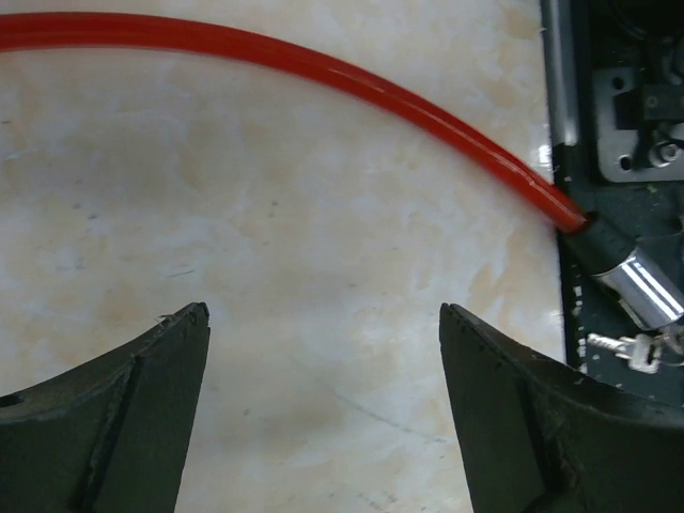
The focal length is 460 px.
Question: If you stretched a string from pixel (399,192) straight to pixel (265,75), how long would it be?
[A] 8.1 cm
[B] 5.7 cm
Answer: [A] 8.1 cm

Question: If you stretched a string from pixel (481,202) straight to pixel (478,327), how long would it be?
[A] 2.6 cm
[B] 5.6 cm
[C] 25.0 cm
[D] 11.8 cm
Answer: [D] 11.8 cm

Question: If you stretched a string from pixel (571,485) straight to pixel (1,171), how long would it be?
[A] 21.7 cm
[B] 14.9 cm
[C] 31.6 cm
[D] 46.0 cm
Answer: [A] 21.7 cm

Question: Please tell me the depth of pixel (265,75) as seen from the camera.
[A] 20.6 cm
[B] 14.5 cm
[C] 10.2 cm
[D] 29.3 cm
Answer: [A] 20.6 cm

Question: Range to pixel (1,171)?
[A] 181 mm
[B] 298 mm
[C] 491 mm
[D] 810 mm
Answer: [A] 181 mm

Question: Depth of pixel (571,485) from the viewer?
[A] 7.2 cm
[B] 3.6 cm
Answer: [A] 7.2 cm

